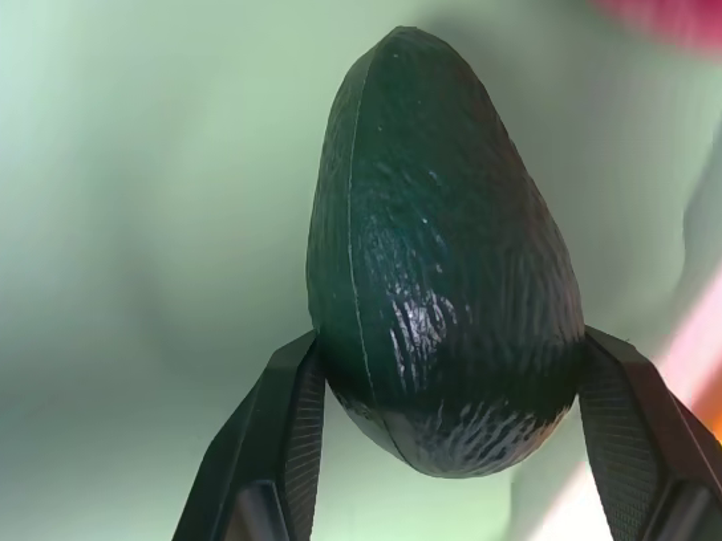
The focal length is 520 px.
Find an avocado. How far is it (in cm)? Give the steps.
Pixel: (446, 313)
Edge pixels: (311, 315), (544, 203)
Apparent size = sqrt((544 - 311)^2 + (315 - 203)^2) = 259 px
Physical size ≈ 5.5 cm
Distance from the camera = focal length * physical size / apparent size = 520 * 5.5 / 259 = 11.0 cm
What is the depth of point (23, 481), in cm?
13.6
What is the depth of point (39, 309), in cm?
13.0
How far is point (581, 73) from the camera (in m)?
0.15
